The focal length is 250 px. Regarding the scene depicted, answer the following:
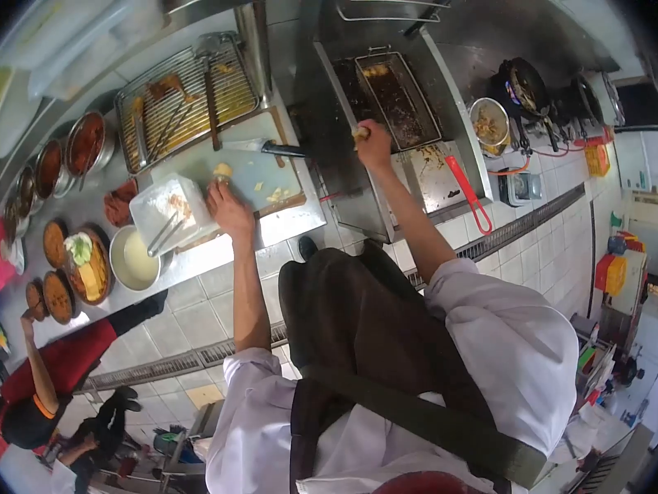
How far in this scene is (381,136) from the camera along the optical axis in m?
0.481

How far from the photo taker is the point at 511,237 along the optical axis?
1772 mm

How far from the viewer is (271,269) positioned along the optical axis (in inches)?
57.57

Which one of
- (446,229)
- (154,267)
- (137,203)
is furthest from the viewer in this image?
(446,229)

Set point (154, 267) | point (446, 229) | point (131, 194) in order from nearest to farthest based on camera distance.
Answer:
point (131, 194)
point (154, 267)
point (446, 229)

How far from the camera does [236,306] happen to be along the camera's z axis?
48.4 cm

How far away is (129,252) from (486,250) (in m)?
2.167

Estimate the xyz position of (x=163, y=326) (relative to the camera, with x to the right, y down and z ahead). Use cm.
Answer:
(-115.8, 54.5, 143.8)

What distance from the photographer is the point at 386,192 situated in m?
0.481

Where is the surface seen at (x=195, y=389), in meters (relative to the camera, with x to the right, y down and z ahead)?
(-1.045, 1.104, 1.551)

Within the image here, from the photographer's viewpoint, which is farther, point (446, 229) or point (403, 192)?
point (446, 229)

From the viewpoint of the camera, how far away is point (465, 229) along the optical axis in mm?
1675

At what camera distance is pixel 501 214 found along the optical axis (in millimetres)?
1691

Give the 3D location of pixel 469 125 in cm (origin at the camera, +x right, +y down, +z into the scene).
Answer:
(43.4, -38.0, 63.1)

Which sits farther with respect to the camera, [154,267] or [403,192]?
[154,267]

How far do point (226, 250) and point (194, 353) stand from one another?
4.340 ft

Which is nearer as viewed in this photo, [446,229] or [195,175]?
[195,175]

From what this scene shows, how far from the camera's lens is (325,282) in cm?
52.9

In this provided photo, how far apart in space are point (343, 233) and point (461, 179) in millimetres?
968

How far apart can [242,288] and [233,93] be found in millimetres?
491

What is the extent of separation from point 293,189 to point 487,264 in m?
1.768

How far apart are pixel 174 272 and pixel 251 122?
1.463 ft

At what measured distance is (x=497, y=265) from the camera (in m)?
1.743
